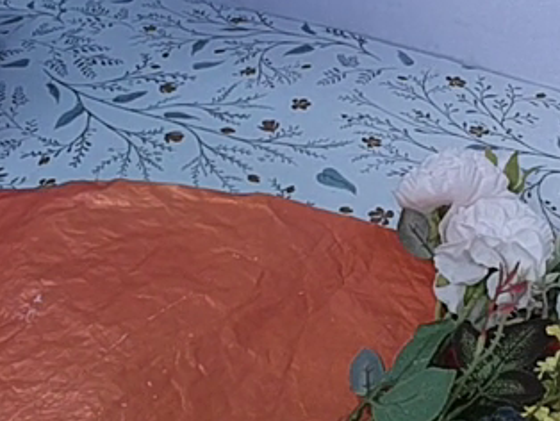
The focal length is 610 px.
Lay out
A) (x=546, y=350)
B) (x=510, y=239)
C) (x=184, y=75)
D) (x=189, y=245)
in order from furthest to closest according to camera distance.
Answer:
1. (x=184, y=75)
2. (x=189, y=245)
3. (x=510, y=239)
4. (x=546, y=350)

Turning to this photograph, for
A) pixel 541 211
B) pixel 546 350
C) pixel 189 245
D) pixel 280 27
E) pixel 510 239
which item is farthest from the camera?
pixel 280 27

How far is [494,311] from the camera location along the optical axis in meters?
0.279

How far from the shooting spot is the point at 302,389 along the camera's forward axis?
0.979 feet

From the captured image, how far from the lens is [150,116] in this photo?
0.478m

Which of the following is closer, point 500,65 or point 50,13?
point 500,65

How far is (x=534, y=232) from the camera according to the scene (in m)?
0.293

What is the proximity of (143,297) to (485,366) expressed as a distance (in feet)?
0.577

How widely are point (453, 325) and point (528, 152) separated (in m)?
0.214

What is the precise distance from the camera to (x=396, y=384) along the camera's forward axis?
27.5cm

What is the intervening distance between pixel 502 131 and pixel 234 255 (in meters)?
0.255

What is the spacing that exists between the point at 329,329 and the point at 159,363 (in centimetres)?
9.2

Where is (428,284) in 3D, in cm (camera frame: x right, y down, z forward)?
(8.7, 4.4, 34.8)

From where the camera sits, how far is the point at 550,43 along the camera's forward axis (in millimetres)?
489

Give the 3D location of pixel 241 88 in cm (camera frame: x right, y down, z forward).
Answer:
(-3.2, -10.5, 51.3)

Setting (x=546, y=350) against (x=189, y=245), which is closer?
(x=546, y=350)

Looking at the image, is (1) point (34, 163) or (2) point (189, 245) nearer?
(2) point (189, 245)

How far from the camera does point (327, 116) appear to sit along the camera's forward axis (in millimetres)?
480

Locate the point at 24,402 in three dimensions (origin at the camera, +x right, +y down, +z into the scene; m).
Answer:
(-0.124, 0.098, 0.273)

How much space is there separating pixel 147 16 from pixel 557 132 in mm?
433

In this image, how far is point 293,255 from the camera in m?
0.343

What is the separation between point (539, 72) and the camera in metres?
0.511

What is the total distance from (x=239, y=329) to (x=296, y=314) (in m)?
0.034
